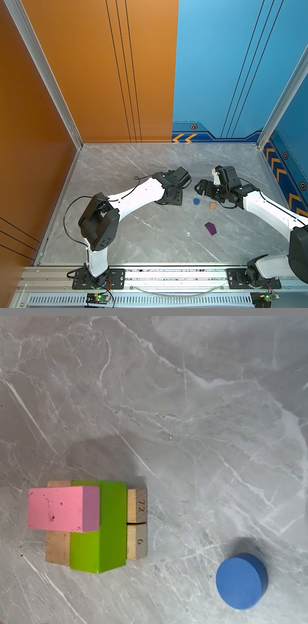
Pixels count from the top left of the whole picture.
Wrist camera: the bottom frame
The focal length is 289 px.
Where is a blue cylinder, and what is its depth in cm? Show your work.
Position in the image: (241, 581)
Edges: (219, 593), (266, 569)
Apparent span = sqrt((266 - 219)**2 + (593 - 569)**2) = 53 px
Real span ~ 3.3 cm
Depth = focal length * real span / apparent span = 289 * 3.3 / 53 = 18.0 cm
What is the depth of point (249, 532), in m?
0.192
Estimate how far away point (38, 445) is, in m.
0.311
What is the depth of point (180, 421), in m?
0.223
